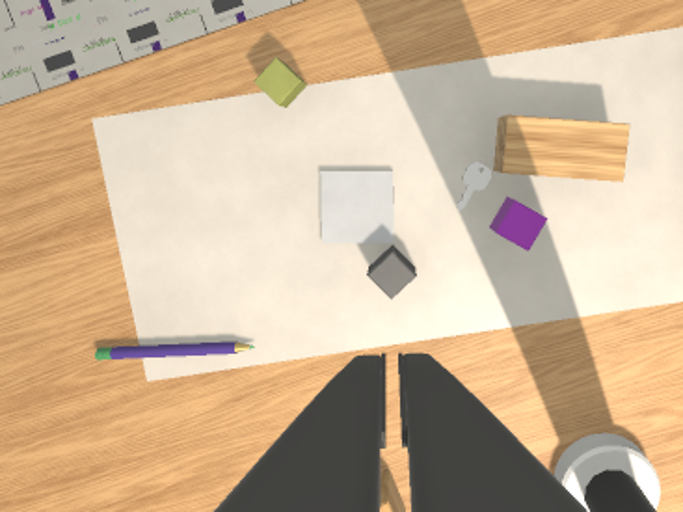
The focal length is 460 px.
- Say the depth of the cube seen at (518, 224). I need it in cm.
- I'd estimate 35.5 centimetres.
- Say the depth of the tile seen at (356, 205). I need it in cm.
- It's roughly 39.5 centimetres from the lens.
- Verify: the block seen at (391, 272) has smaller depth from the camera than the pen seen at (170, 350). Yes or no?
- yes
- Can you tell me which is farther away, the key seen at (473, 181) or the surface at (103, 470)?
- The farther one is the surface at (103, 470).
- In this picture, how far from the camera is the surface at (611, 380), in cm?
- 40.8 centimetres.
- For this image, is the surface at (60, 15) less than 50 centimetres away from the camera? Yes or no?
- no
